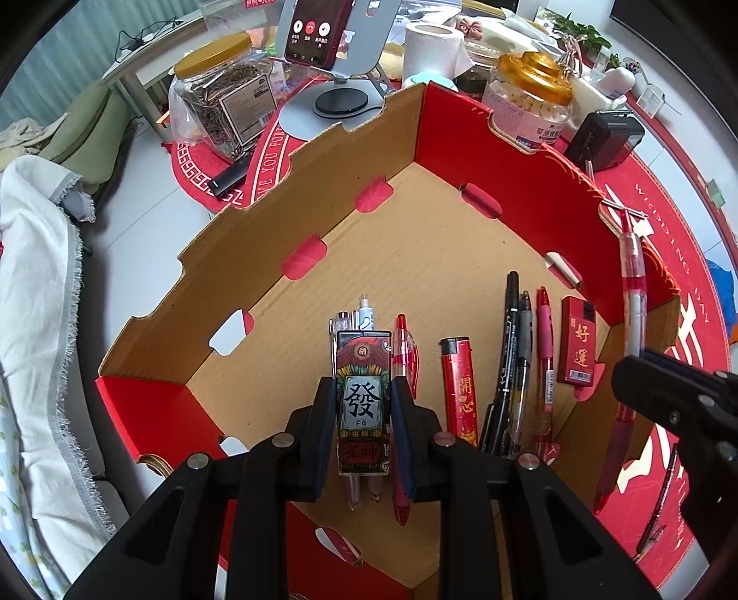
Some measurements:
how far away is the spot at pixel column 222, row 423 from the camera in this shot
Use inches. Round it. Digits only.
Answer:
7
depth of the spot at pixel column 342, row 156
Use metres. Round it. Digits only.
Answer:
0.16
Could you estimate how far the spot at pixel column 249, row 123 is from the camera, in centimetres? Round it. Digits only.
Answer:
30
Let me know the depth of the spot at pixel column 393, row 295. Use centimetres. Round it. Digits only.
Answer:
20
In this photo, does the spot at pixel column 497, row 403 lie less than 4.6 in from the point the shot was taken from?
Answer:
no
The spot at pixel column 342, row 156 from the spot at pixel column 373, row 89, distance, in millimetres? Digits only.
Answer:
210
